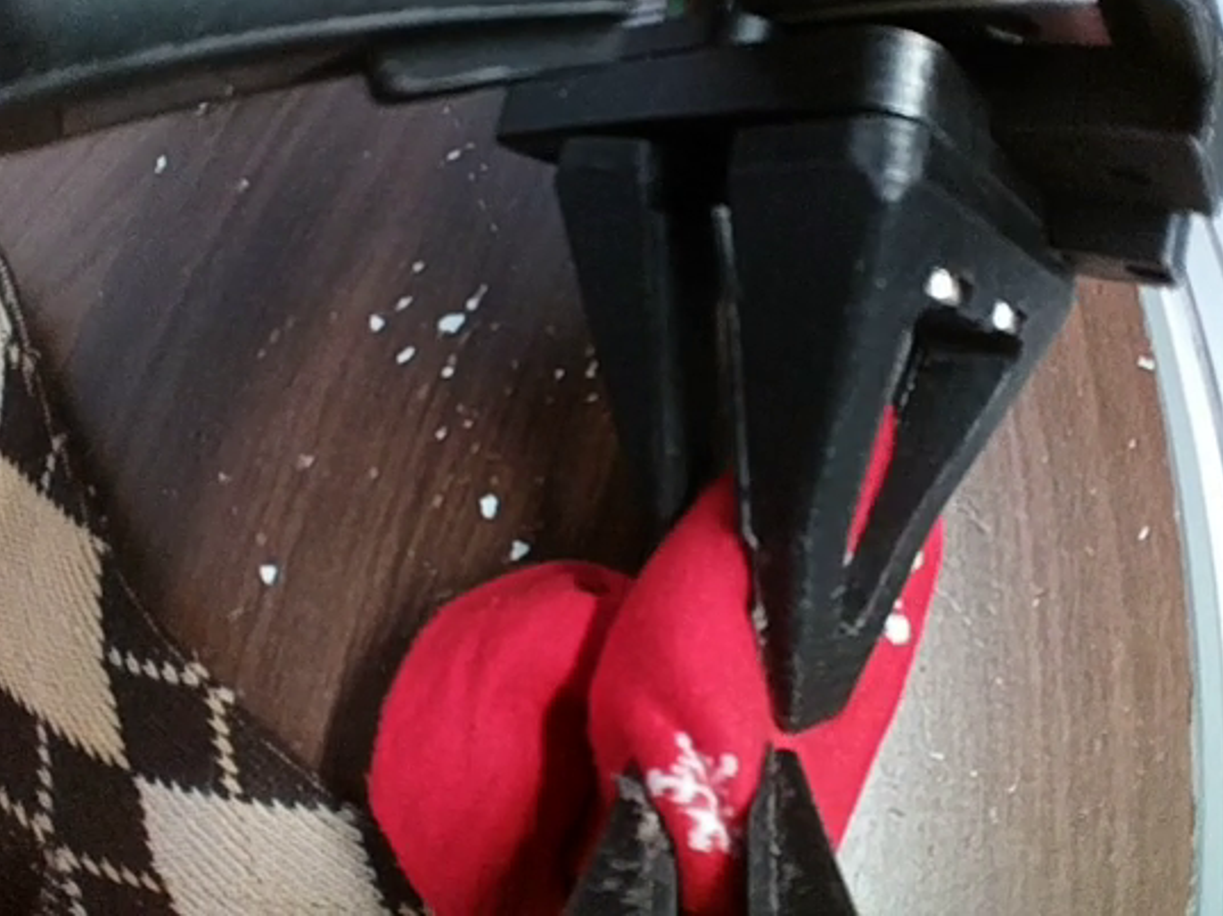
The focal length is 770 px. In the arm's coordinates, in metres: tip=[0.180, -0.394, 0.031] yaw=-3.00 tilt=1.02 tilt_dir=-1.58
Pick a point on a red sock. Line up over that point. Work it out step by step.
Red sock: at (638, 700)
Where the gripper would land: (711, 782)
Offset right in the picture ≈ -0.012 m
Offset up in the picture ≈ 0.009 m
Picture right, in the arm's axes = (cos(yaw), sin(yaw)) = (cos(-3.00), sin(-3.00)) = (-0.990, -0.141)
Picture up, in the arm's axes = (-sin(yaw), cos(yaw)) = (0.141, -0.990)
Move = offset right × picture right + offset up × picture up = -0.012 × (-0.990, -0.141) + 0.009 × (0.141, -0.990) = (0.013, -0.007) m
Target = tip + move = (0.180, -0.394) + (0.013, -0.007) = (0.193, -0.401) m
Distance to move = √(0.013² + (-0.007)²) = 0.015 m
Already lined up (within 0.02 m)? 0.015 < 0.02, so yes
